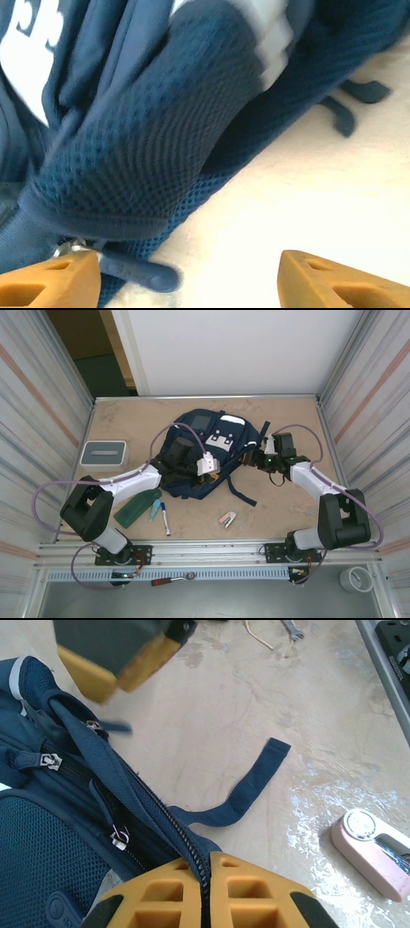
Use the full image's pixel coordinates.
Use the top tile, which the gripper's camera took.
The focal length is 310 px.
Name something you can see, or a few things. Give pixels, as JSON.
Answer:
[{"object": "mesh back panel", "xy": [149, 138]}]

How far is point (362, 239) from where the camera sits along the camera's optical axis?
0.150 meters

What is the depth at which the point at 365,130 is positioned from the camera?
5.99 inches

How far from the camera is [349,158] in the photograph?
0.509 feet

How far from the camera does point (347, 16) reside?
133mm

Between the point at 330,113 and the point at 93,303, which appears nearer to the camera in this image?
the point at 93,303

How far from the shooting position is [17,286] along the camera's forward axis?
7.0 cm

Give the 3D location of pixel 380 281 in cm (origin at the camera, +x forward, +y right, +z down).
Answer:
(7.4, 4.1, 2.9)

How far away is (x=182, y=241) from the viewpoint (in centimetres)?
20.6

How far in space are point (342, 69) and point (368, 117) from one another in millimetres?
30

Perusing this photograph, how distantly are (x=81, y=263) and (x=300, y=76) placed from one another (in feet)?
0.378

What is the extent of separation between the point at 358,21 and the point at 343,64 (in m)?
0.018

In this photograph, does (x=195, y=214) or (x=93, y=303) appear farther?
(x=195, y=214)

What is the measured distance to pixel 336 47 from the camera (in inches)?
5.35

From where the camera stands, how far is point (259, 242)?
0.582 feet

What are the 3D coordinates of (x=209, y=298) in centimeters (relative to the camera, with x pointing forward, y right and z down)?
(19.2, 0.3, 8.9)

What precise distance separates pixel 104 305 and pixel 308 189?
0.179 m

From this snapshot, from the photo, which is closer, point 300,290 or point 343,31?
point 300,290
